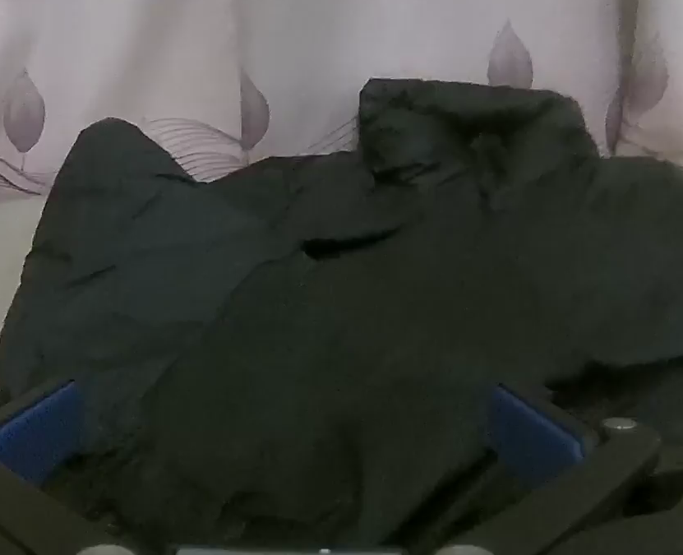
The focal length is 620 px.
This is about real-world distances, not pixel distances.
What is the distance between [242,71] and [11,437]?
519 millimetres

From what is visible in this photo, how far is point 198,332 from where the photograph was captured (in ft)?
1.090

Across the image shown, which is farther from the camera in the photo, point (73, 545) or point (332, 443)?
point (332, 443)

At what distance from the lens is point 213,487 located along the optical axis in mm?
254

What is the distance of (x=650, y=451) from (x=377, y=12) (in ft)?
1.807

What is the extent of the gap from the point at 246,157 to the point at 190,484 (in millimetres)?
428

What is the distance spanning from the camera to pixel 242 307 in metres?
0.353

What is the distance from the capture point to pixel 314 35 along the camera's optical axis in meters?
0.555

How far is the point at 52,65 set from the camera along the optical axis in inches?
21.55

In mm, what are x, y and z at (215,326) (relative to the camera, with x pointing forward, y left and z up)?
(337, 69, -28)

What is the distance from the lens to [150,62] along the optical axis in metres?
0.565

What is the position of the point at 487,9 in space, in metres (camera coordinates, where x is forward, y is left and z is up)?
(0.572, -0.153, 0.268)

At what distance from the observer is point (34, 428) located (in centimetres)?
10.2

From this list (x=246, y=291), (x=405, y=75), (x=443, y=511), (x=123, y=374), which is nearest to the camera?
(x=443, y=511)

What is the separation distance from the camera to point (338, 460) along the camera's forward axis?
0.270m

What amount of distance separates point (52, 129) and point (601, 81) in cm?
60.3

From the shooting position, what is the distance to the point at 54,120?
22.80 inches

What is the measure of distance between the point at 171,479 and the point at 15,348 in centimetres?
12.8

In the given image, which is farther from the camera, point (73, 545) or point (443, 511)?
point (443, 511)

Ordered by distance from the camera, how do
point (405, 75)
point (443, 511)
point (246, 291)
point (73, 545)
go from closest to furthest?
point (73, 545)
point (443, 511)
point (246, 291)
point (405, 75)

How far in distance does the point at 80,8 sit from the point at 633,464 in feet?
1.986

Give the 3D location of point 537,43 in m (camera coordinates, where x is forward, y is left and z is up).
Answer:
(0.597, -0.211, 0.242)

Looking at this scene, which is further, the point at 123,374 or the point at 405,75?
the point at 405,75
